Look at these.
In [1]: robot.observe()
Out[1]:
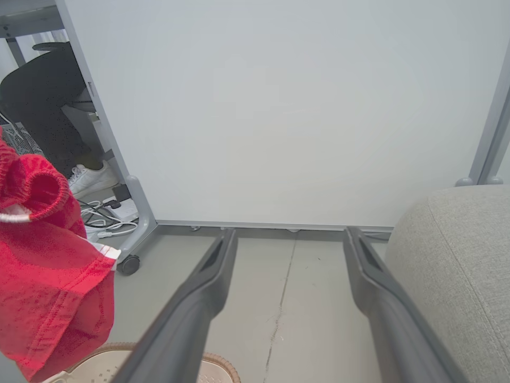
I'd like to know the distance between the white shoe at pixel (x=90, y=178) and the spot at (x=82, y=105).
343 millimetres.

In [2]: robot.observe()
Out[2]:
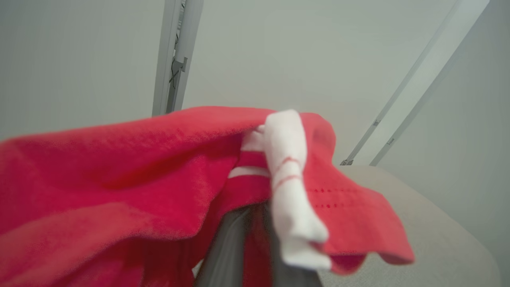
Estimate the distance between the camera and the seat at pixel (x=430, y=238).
383 millimetres.

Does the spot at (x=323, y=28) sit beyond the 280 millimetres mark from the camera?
Yes.

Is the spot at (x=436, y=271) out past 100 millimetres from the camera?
Yes.

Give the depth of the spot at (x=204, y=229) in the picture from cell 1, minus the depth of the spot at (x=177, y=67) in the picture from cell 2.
454 millimetres.

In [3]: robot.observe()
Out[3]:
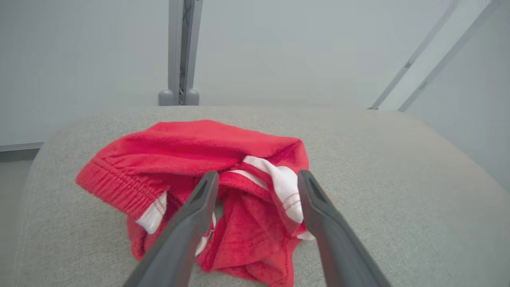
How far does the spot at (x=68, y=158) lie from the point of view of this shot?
214 millimetres.

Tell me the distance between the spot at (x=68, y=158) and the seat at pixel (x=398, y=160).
509 millimetres.

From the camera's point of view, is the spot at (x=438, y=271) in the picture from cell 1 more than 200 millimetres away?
Yes.

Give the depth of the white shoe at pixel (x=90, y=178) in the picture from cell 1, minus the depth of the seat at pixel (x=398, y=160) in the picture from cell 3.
1001 millimetres.

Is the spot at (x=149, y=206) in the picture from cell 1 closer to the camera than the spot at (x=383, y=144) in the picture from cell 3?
No.

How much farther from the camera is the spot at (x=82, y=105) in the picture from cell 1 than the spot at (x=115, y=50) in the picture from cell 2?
842 millimetres.

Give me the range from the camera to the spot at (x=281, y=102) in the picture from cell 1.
630 millimetres.

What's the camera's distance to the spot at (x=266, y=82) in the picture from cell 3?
752 millimetres.

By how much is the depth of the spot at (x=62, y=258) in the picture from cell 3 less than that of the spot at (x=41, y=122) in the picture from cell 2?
277 millimetres.

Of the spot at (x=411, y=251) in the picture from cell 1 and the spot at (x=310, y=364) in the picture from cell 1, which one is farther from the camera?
The spot at (x=310, y=364) in the picture from cell 1.

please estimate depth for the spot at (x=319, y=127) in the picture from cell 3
373 millimetres.

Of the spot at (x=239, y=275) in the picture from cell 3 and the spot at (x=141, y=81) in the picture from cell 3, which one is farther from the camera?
The spot at (x=141, y=81) in the picture from cell 3.

